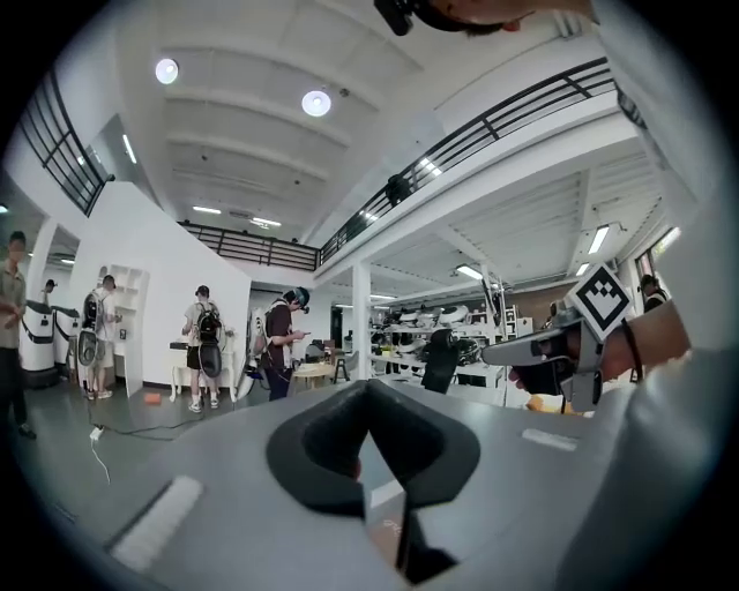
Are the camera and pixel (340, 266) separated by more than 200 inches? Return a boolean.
false
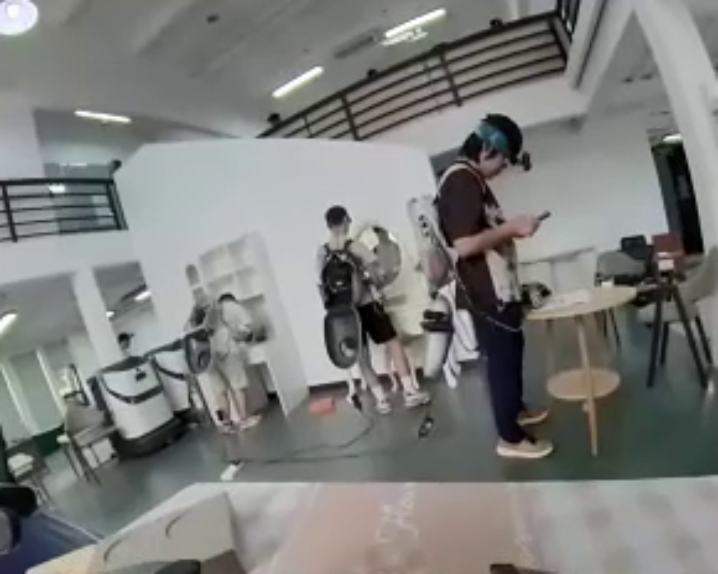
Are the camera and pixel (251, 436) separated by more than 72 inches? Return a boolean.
true
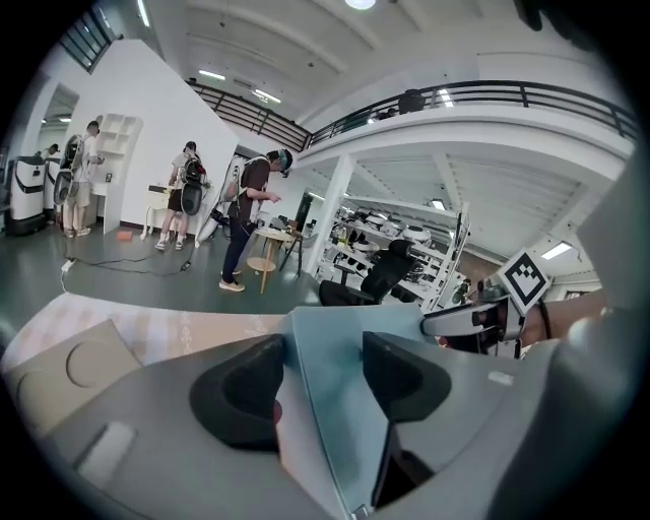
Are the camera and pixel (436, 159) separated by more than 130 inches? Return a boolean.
false
